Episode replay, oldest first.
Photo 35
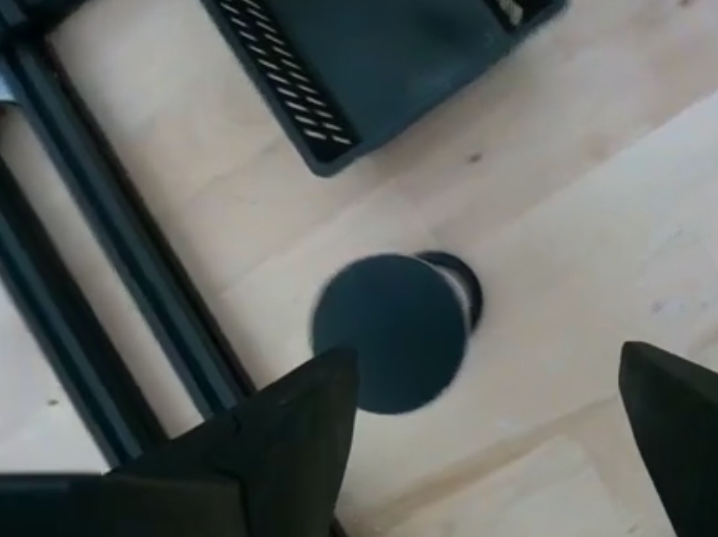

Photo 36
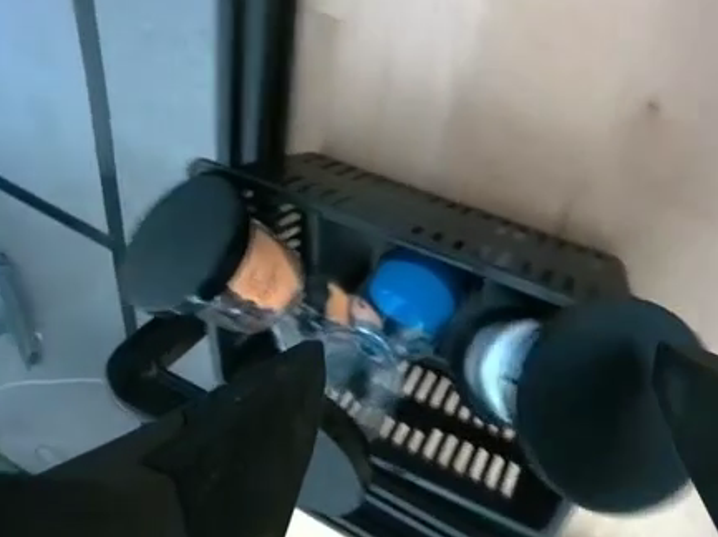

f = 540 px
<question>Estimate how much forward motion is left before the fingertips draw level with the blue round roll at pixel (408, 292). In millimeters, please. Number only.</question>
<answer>66</answer>
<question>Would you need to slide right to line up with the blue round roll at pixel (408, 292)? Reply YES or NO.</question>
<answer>NO</answer>
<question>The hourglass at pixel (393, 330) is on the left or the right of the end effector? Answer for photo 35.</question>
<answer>left</answer>
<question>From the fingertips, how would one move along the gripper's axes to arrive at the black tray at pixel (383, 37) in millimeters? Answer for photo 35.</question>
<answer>35 to the left / 70 up / 170 forward</answer>
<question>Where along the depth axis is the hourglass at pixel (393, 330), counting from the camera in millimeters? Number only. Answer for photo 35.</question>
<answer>148</answer>
